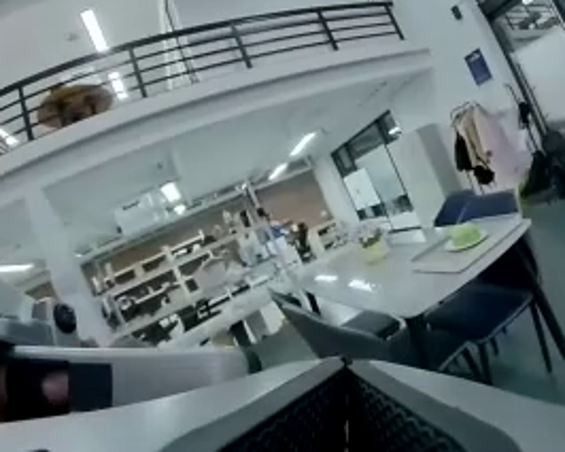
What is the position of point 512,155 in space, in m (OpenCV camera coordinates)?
(3.005, -0.920, 3.487)

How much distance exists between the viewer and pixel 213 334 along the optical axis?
356.9 centimetres

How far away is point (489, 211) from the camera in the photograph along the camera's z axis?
3.938 feet

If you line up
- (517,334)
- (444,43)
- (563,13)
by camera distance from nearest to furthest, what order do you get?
(517,334) → (563,13) → (444,43)

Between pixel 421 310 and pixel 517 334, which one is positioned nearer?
pixel 421 310

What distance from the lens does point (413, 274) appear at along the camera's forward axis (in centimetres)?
105.4

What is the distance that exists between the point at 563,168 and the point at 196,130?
4.347 m

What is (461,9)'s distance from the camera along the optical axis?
3.432m

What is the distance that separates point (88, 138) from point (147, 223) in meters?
1.084

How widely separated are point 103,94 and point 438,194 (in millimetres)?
5022

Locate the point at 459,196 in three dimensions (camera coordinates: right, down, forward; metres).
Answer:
(1.011, -0.166, 1.655)

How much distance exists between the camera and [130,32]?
18.223 ft

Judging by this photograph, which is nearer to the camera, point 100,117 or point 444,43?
point 100,117

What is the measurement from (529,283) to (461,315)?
31.0cm

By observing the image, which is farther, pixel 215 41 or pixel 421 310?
pixel 215 41

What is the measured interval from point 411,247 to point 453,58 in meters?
4.078

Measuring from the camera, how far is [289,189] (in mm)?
8014

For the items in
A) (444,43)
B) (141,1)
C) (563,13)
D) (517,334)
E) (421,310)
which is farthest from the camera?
(141,1)

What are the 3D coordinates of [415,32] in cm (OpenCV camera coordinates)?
(205.0, -315.6, 438.5)

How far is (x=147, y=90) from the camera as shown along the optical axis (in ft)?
12.080

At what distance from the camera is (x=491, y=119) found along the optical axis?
3514 mm

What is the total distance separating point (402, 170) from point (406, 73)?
179.5 centimetres

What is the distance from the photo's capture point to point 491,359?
54.51 inches
